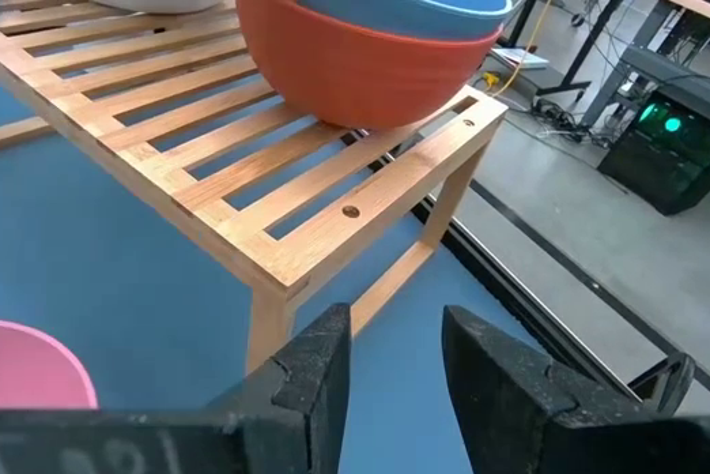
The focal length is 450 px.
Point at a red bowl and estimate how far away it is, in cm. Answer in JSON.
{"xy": [367, 76], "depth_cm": 21.4}
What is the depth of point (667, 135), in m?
2.314
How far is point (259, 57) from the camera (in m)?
0.239
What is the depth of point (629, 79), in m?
2.690
